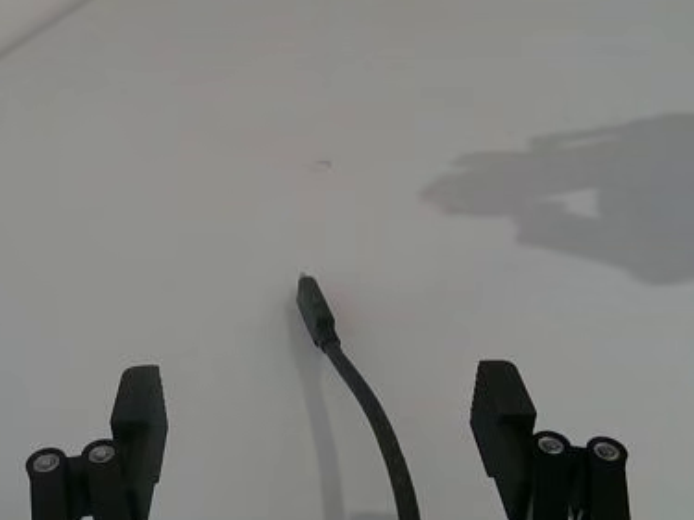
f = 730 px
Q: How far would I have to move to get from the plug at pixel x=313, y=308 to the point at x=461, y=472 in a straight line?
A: Measured point to point, the plug at pixel x=313, y=308 and the point at x=461, y=472 are 7.7 centimetres apart.
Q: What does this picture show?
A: A black cable with a connector at its end rises between two black gripper fingers in front of a plain pale surface, with a grey shadow on the right.
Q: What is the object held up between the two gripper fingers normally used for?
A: It is a cable with a connector, normally used to carry power or data between devices.
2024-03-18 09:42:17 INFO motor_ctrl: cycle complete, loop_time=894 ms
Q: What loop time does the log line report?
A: The log line reports a loop time of 894 ms.
